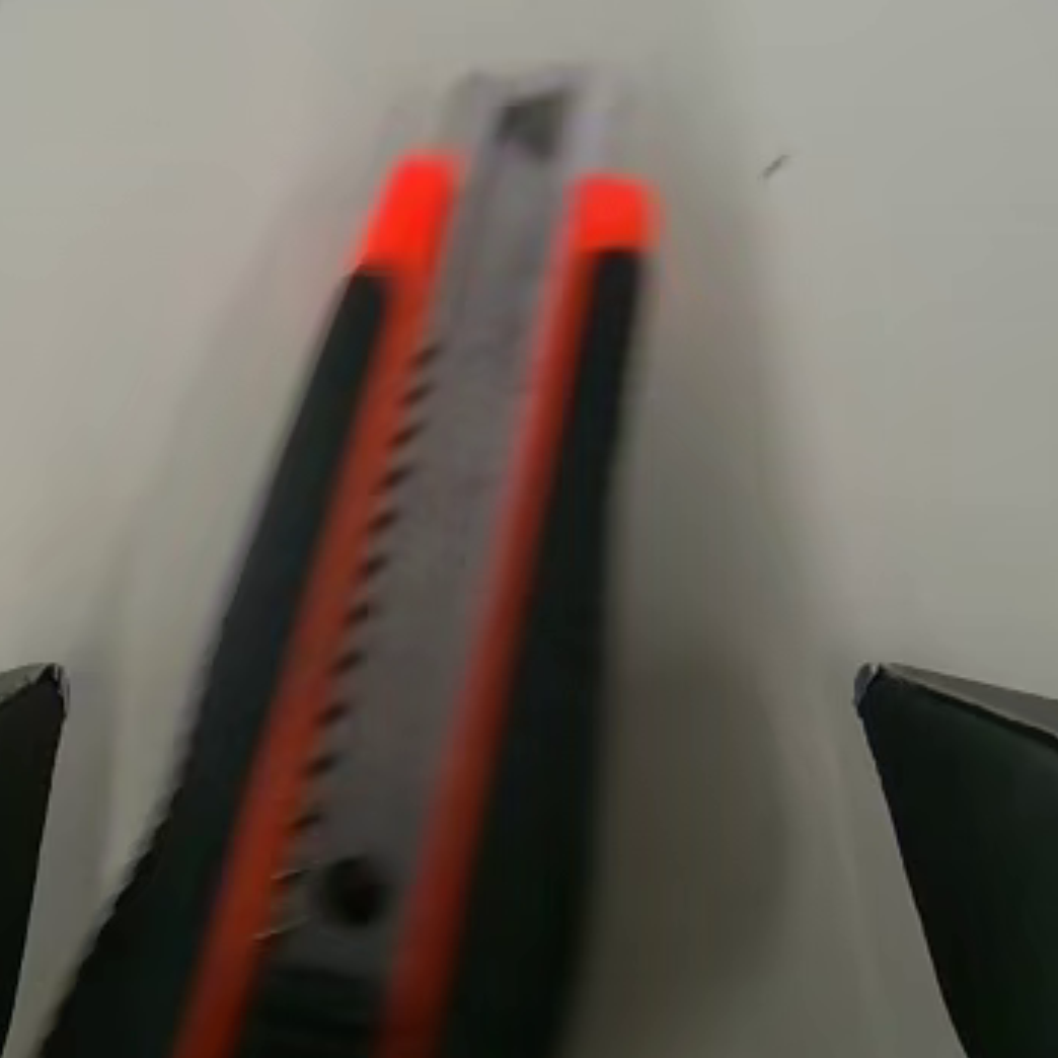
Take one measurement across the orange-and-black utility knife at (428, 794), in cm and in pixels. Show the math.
True size ≈ 3.2 cm
Opposite edges: (200, 702), (589, 859)
Size in pixels = √((589 − 200)² + (859 − 702)²) = 419 px
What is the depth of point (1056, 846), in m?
0.074
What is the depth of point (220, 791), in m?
0.090
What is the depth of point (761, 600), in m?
0.105
